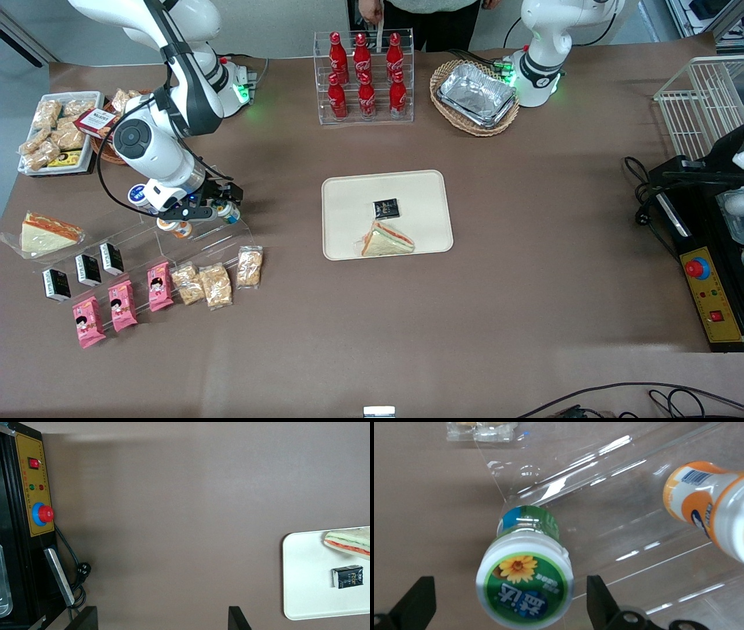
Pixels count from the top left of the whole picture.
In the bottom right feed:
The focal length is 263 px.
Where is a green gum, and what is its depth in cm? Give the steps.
Pixel: (525, 580)
Endpoints: (487, 550), (573, 590)
Apparent size = √((573 - 487)² + (590 - 550)²) = 95 px
True size ≈ 5.2 cm
Distance = focal length · true size / apparent size = 263 · 5.2 / 95 = 14.4 cm
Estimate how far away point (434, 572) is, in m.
0.331
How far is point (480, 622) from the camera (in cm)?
34.3
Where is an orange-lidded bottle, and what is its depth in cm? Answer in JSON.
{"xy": [709, 505], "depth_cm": 15.6}
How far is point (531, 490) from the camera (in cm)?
30.7
